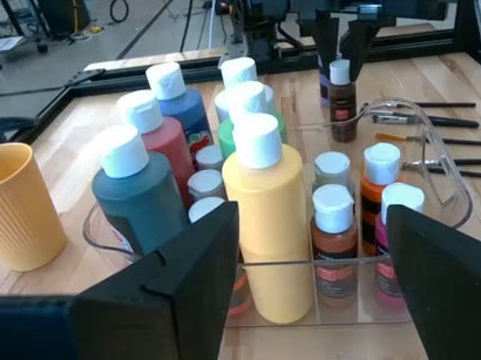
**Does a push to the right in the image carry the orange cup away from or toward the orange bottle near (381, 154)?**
toward

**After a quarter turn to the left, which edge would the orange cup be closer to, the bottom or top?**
bottom

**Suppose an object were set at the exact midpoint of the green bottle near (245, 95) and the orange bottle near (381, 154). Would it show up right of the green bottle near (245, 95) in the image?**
yes

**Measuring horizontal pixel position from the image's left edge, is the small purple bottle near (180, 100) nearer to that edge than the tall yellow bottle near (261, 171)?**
yes

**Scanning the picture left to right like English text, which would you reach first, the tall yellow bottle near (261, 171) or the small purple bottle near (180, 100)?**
the small purple bottle

